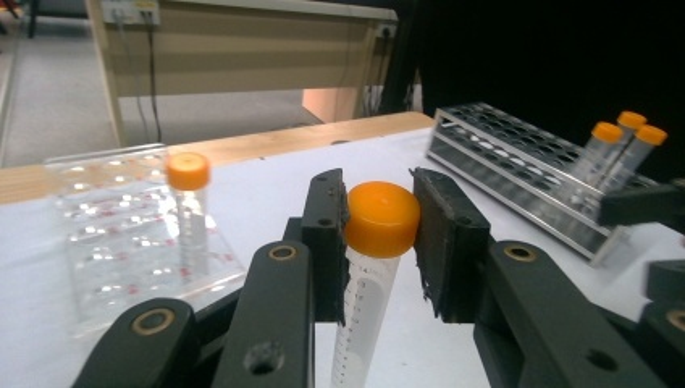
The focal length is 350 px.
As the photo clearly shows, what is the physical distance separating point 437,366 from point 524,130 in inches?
13.22

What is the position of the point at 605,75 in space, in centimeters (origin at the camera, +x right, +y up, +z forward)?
(71.0, 32.1, 94.0)

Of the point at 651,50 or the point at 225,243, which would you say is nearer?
the point at 225,243

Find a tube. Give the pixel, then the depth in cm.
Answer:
(367, 274), 10.3 cm

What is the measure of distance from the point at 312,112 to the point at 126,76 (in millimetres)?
1235

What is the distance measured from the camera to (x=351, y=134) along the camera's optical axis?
1.860 ft

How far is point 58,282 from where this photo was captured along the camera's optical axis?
24.5 cm

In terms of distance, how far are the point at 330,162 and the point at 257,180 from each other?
0.330 ft

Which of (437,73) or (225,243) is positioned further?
(437,73)

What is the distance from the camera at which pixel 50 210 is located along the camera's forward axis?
0.301m

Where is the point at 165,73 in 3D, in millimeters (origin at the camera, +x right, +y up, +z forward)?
(-679, 464, 1342)

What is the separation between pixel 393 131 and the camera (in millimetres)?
605

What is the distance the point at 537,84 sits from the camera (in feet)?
3.619

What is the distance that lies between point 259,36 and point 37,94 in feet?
4.748

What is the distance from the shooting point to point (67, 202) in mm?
217

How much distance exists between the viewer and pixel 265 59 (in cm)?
152.4

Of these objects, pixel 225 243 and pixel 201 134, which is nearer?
pixel 225 243

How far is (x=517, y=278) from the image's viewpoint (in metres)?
0.064
